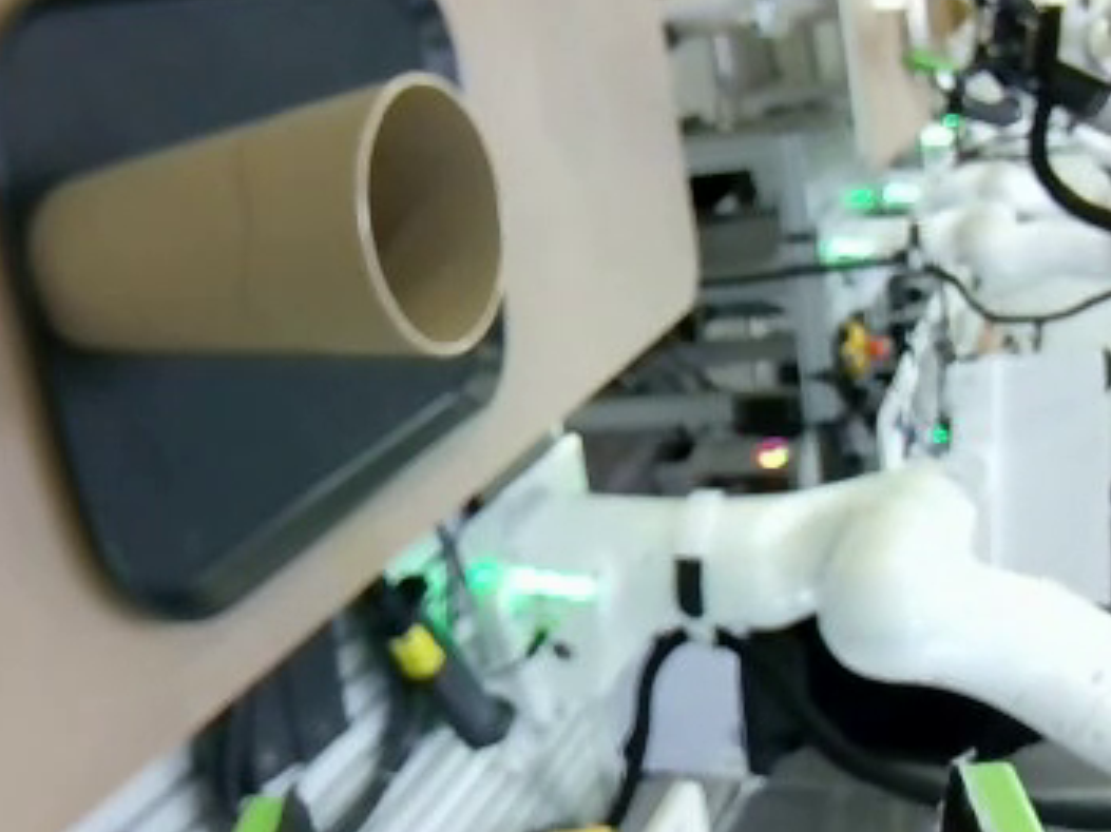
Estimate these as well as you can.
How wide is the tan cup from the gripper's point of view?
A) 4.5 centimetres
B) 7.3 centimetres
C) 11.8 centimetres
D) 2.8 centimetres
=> B
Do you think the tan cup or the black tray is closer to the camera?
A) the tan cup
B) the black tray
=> A
